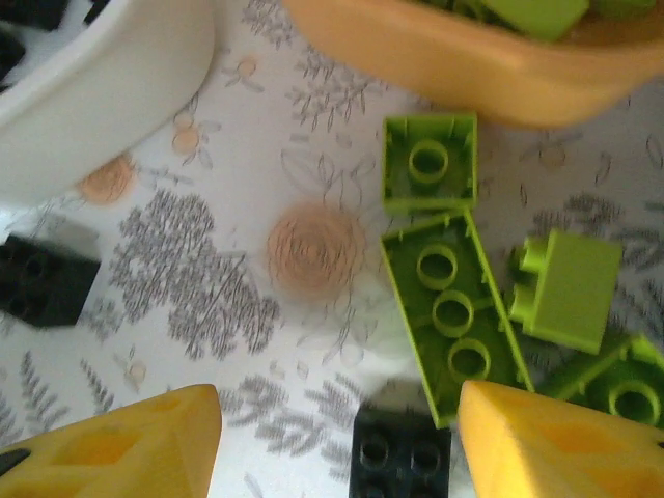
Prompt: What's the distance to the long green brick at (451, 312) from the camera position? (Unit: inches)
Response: 5.3 in

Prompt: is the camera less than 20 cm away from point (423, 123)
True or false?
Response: true

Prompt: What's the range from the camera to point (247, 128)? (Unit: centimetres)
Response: 17.5 cm

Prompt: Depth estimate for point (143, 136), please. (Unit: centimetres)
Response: 17.7 cm

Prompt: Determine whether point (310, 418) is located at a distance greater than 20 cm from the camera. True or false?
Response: false

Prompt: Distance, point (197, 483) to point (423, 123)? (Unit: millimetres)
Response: 122 mm

